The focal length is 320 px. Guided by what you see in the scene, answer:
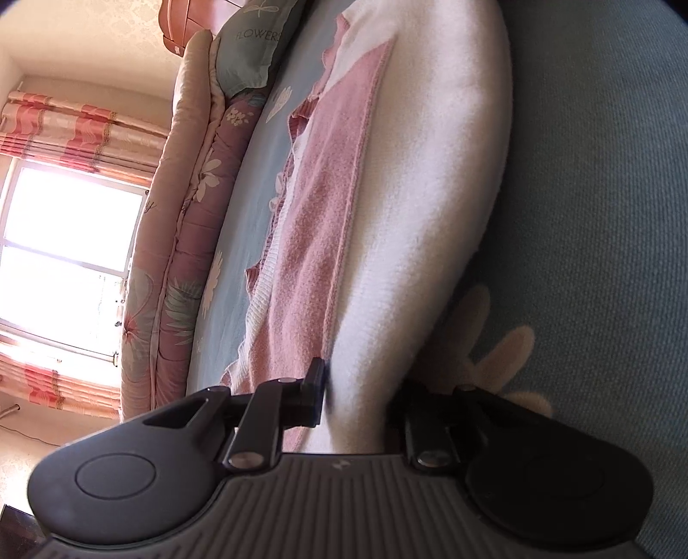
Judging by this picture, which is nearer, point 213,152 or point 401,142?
point 401,142

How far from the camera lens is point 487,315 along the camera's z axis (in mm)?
107

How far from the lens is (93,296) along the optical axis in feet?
6.450

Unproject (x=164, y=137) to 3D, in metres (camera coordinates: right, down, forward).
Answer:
(-1.306, -1.103, 1.878)

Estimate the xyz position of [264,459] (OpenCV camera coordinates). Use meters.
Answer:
(-0.017, 0.037, 0.061)

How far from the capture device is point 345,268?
0.158 m

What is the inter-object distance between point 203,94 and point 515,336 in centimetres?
94.0

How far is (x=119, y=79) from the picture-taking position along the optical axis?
1.640 metres

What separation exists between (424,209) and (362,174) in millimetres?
65

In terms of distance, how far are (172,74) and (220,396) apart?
241.1 centimetres

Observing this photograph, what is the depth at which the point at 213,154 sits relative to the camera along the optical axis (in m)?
0.738

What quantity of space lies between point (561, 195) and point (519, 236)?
0.072ft

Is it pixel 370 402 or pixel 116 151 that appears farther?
pixel 116 151

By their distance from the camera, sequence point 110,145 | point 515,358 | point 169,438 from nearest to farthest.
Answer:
point 169,438 < point 515,358 < point 110,145

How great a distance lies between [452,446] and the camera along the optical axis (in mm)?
66

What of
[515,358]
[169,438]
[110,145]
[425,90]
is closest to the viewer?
[169,438]

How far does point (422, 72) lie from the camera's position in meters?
0.128

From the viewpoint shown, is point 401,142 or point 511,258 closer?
point 511,258

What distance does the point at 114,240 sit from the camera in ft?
6.545

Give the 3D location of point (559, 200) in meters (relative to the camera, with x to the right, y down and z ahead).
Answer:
(0.072, -0.030, 0.088)

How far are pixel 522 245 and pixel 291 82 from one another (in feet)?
1.897

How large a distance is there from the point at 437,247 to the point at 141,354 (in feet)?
2.911

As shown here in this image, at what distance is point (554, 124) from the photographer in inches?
3.52
